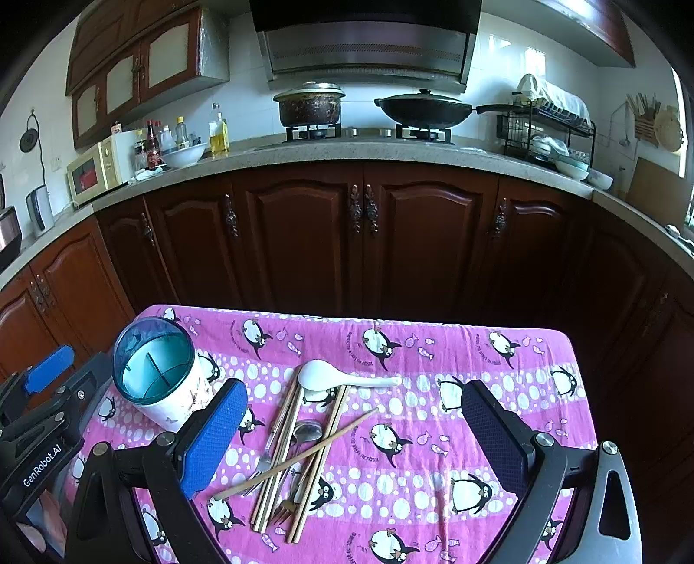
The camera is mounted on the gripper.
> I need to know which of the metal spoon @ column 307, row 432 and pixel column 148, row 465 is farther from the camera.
The metal spoon @ column 307, row 432
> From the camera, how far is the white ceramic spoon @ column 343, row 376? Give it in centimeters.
36.7 cm
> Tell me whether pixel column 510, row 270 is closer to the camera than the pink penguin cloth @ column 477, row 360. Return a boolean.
False
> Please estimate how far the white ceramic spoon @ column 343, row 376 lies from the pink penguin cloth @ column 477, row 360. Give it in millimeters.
198 mm
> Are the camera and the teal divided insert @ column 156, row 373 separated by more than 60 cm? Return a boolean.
False
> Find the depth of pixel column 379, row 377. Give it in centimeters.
37.2 cm
